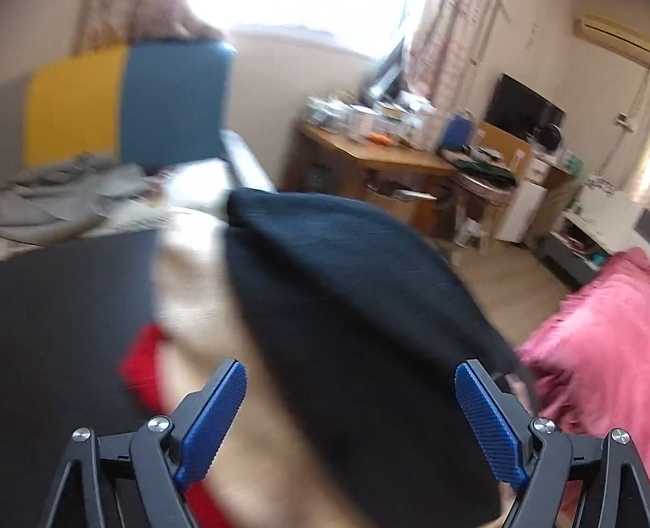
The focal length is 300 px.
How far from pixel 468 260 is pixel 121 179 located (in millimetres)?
1622

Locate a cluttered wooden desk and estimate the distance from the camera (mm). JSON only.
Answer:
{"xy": [380, 156], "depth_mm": 1017}

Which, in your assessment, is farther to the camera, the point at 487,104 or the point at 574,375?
the point at 487,104

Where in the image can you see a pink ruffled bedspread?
(644, 366)

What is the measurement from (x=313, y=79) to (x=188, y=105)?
62.3cm

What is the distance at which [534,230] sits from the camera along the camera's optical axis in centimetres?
181.5

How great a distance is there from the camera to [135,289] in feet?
1.152

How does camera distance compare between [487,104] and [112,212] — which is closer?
[112,212]

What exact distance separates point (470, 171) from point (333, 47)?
2.945ft

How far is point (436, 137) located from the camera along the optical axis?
1351 mm

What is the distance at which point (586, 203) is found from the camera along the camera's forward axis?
157.5 centimetres

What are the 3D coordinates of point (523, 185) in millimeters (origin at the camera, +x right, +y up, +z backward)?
(1156, 484, -1448)

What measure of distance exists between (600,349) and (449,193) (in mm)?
1076

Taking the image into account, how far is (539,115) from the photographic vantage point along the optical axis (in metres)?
1.562

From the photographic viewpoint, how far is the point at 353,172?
107.6cm

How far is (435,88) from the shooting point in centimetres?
122.0

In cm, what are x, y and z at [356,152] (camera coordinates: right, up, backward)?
(10.3, 39.2, -99.5)

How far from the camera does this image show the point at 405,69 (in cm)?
117.9

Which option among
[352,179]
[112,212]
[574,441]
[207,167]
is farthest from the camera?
[352,179]

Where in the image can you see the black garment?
[351,327]
